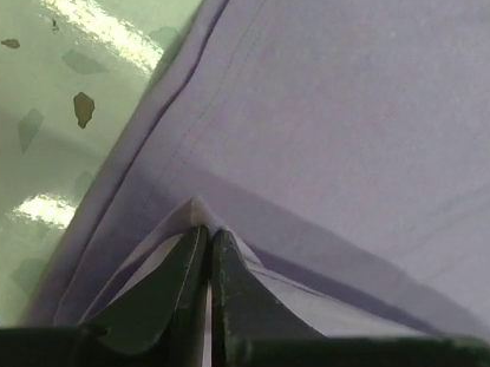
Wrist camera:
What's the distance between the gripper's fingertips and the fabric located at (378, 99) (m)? Close to 0.127 meters.
